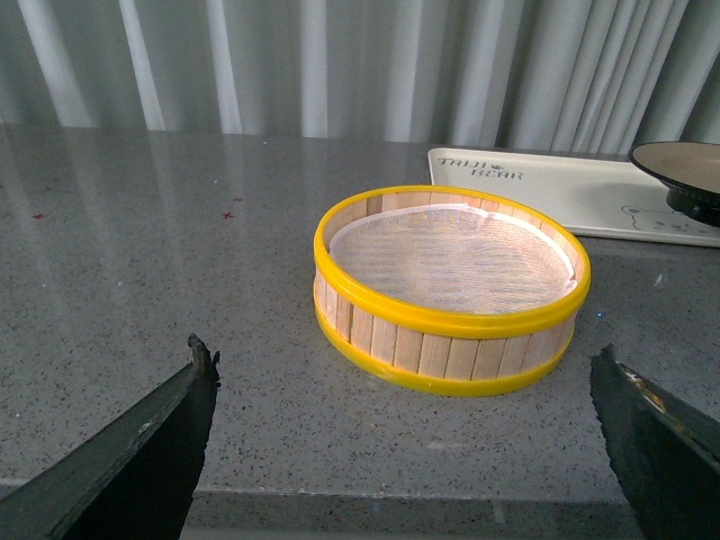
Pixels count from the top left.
**Tell me how far into the scene pixel (459, 399) sits, measured from the camera. Use cm.**
30.2 cm

**camera to pixel (461, 370) distance pls
Use cm.**
29.3 cm

**I'd like to know which is nearer the camera: pixel (527, 511) or pixel (392, 177).**
Pixel (527, 511)

**What's the z-distance of pixel (675, 295) from the camera? Use cm.**
42.7 cm

**How far back from the lens is pixel (392, 52)? Use cm.**
73.0 cm

**What is the Euclidean distance between pixel (461, 370) and pixel (527, 511)? Use cm.**
8.7 cm

**What's the distance to pixel (147, 479) from the camera position? Use cm.**
7.2 cm

